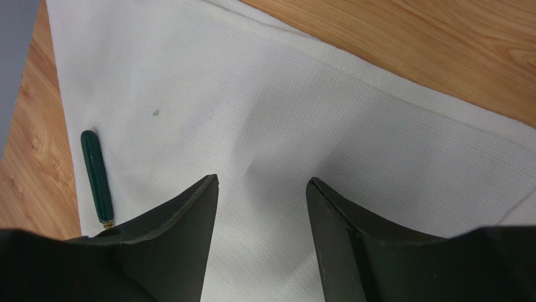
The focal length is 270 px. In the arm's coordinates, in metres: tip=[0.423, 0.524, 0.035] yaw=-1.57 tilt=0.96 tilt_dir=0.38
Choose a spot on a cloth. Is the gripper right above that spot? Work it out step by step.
Cloth: pixel (209, 92)
Spot straight below the gripper: (274, 178)
Offset right in the picture ≈ -0.048 m
Offset up in the picture ≈ 0.055 m
Picture right, in the arm's axes = (cos(yaw), sin(yaw)) = (cos(-1.57), sin(-1.57)) = (0.001, -1.000)
Picture up, in the arm's axes = (-sin(yaw), cos(yaw)) = (1.000, 0.001)
Move = offset right × picture right + offset up × picture up = -0.048 × (0.001, -1.000) + 0.055 × (1.000, 0.001) = (0.055, 0.048) m
Target = tip + move = (0.423, 0.524) + (0.055, 0.048) = (0.478, 0.572) m
Distance to move = √(0.055² + 0.048²) = 0.073 m
Lined up (within 0.02 m)? 0.073 ≥ 0.02, so no
